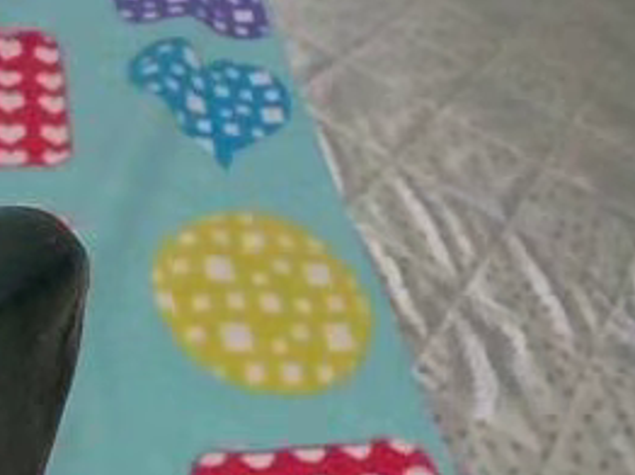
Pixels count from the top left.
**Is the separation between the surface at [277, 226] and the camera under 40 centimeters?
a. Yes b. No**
b.

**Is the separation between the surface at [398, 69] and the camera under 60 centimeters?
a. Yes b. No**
b.

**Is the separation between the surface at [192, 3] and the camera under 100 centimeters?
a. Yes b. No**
a.

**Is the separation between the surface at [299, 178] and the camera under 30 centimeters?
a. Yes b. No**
b.

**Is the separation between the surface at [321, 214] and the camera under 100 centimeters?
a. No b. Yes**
b.

